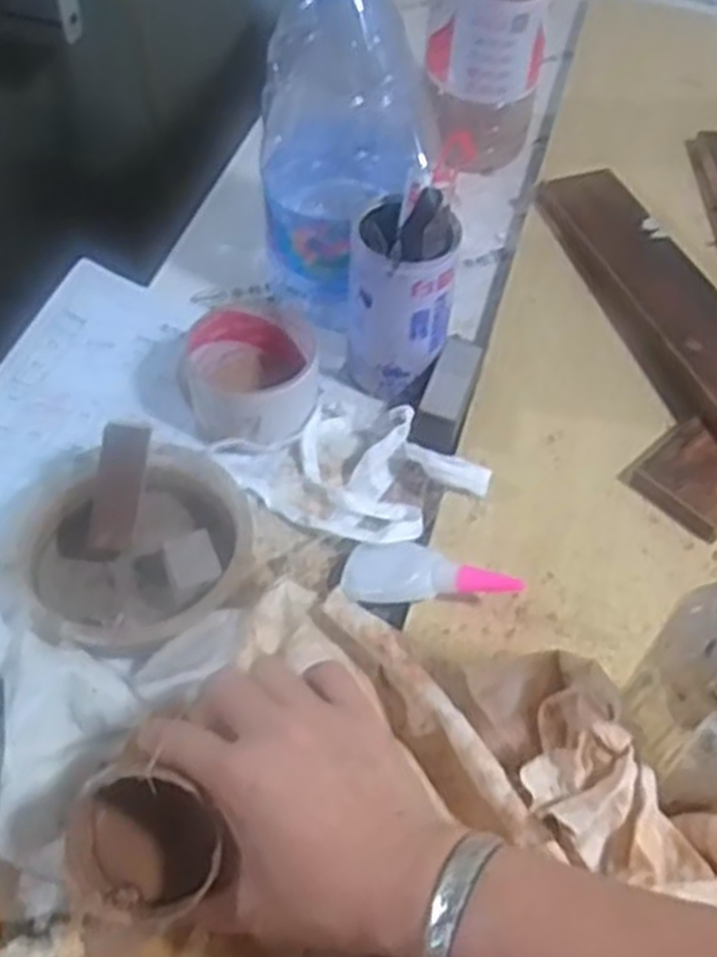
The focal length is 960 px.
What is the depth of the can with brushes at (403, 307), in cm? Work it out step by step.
Opposite edges: (422, 187), (392, 402)
Real size ≈ 13.2 cm
Apparent size = √((422 − 392)² + (402 − 187)²) = 217 px
Depth = focal length × real size / apparent size = 960 × 13.2 / 217 = 58.4 cm
